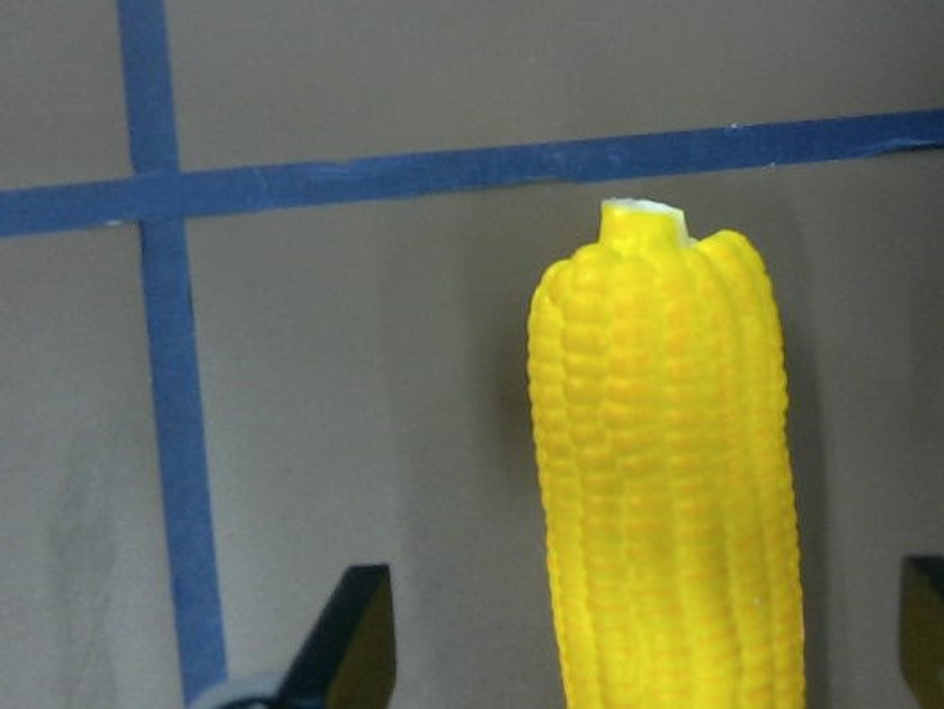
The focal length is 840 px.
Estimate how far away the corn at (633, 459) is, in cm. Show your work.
Physical size ≈ 4.7 cm
Edge pixels: (538, 467), (786, 448)
Size in the image = √((786 − 538)² + (467 − 448)²) = 249 px
Distance = focal length × physical size ÷ size in the image = 840 × 4.7 ÷ 249 = 15.9 cm
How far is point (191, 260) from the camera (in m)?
0.181
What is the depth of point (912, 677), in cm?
14.1
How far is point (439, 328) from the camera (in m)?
0.186
